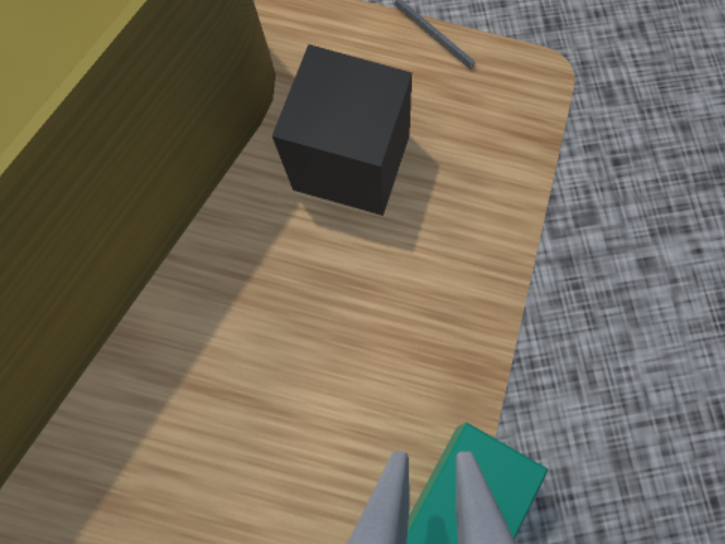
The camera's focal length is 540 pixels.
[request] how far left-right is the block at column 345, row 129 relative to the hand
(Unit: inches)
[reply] left by 1 inch
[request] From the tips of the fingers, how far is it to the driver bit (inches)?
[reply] 7 inches
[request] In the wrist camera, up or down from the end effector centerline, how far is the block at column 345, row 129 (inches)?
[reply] up by 4 inches
